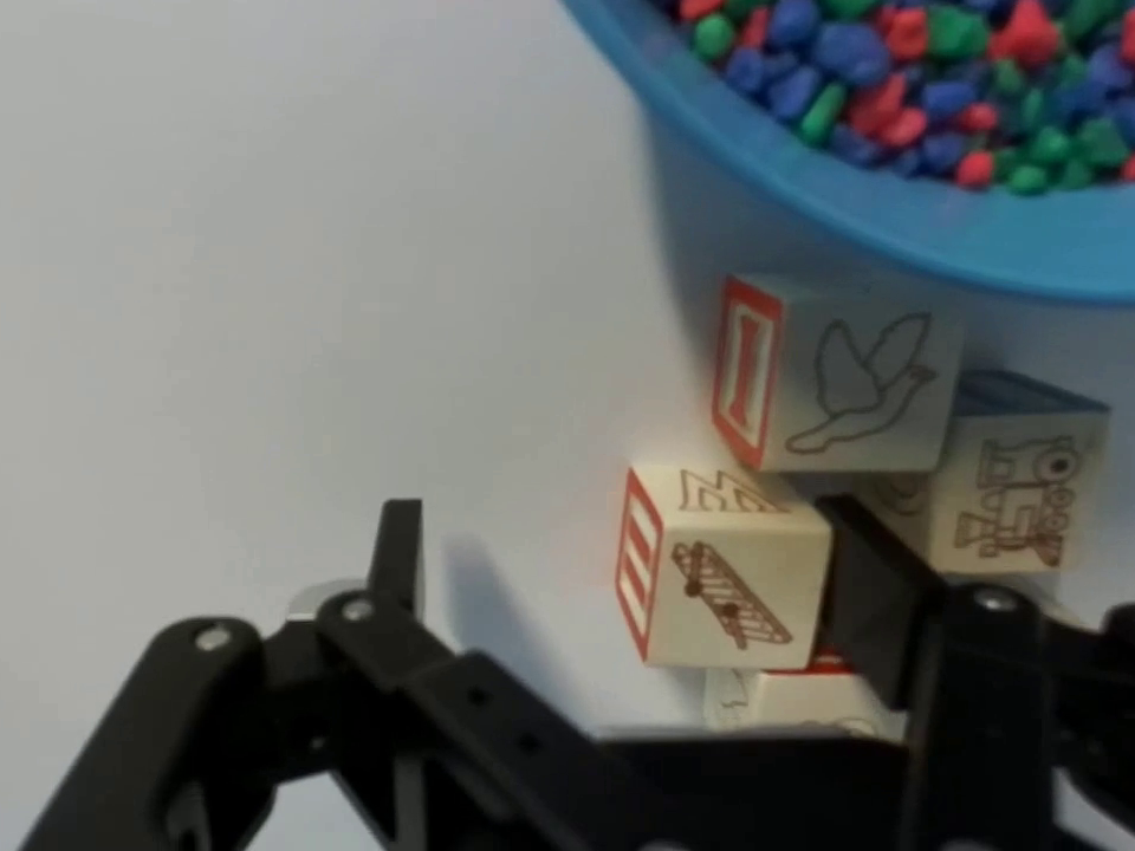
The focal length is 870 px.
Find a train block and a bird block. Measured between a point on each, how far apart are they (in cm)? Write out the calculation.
Train block: at (1024, 497), depth ≈ 14.9 cm
Bird block: at (870, 384), depth ≈ 14.1 cm
Difference in the image plane ≈ 3.6 cm
Depth difference = 14.9 - 14.1 = 0.8 cm
Straight-line distance = sqrt(difference in the image plane^2 + depth difference^2) = sqrt(3.6^2 + 0.8^2) = 3.7 cm
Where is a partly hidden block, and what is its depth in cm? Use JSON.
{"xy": [803, 702], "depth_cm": 16.3}
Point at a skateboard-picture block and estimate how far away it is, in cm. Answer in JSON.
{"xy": [733, 597], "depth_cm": 15.3}
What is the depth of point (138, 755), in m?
0.091
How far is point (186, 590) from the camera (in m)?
0.184
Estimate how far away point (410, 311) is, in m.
0.164
